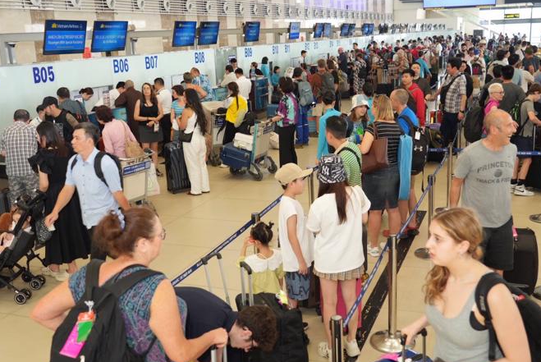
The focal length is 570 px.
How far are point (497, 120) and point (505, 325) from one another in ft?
8.17

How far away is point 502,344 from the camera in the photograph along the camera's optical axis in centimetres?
220

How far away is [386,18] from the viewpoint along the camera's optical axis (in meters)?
46.9

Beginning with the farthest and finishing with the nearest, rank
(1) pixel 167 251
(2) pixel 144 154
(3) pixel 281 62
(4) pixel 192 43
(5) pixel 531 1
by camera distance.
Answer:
1. (5) pixel 531 1
2. (3) pixel 281 62
3. (4) pixel 192 43
4. (2) pixel 144 154
5. (1) pixel 167 251

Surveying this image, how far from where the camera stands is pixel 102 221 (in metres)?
2.57

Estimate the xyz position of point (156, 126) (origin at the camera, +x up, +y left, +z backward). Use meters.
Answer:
(1.01, 2.13, -10.78)

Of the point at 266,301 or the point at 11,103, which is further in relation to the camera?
the point at 11,103

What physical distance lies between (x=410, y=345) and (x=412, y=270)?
1.65m

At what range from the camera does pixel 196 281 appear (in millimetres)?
5935

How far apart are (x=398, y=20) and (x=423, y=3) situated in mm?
4688

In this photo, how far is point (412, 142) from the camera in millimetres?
6185

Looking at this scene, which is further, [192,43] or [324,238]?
[192,43]

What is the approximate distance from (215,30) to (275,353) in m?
13.7

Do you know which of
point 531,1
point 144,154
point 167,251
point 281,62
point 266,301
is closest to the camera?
point 266,301

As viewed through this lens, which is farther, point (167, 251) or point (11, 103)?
point (11, 103)

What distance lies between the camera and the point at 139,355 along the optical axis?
2326 mm

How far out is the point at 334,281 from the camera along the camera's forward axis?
13.4 ft

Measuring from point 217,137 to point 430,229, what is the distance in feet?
30.6

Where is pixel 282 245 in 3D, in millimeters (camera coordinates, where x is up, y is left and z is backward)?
(-491, -95, -4411)

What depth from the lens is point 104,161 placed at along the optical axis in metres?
5.06

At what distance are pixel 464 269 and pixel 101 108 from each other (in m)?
6.85

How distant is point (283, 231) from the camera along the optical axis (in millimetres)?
4347

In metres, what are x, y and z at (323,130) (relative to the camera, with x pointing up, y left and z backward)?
(0.60, -0.63, -6.84)
